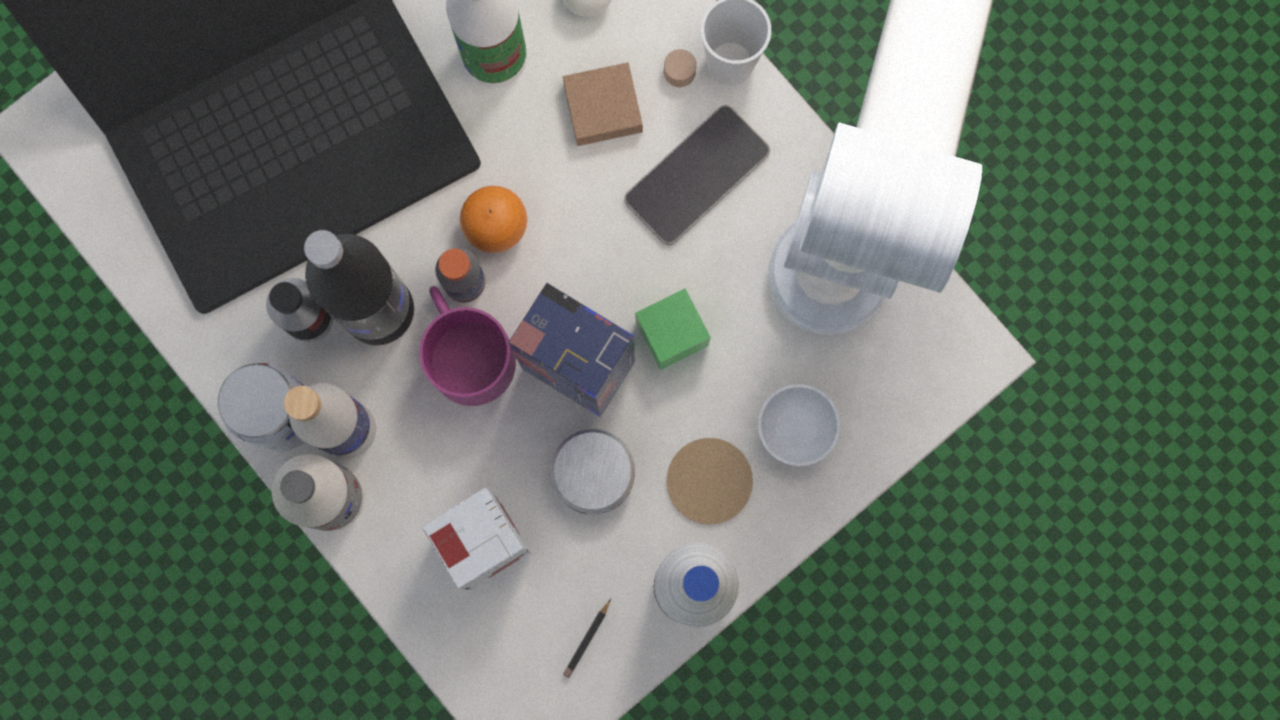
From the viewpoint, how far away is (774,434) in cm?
168.1

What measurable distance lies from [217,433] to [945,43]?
163.6 cm

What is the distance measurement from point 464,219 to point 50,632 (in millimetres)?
1206

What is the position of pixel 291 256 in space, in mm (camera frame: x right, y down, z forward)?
(-361, -107, 1703)

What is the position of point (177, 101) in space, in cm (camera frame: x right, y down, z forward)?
(-48.7, -27.2, 172.7)

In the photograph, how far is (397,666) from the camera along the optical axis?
2.463m

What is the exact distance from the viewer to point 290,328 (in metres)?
1.620

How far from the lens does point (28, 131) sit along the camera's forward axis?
1.735 m

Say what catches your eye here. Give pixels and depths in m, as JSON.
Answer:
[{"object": "laptop", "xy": [255, 122], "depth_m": 1.723}, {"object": "cylinder", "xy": [680, 68], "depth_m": 1.719}]

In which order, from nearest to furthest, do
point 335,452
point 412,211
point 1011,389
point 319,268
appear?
point 319,268, point 335,452, point 412,211, point 1011,389

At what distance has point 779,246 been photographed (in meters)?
1.680

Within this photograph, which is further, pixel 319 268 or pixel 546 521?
pixel 546 521

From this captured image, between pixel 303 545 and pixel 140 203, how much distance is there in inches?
35.23

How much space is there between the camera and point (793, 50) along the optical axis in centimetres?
260.2

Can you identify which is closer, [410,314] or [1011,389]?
[410,314]

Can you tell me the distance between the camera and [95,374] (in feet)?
8.296

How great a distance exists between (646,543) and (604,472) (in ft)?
0.291

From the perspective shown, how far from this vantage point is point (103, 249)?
171.7 cm
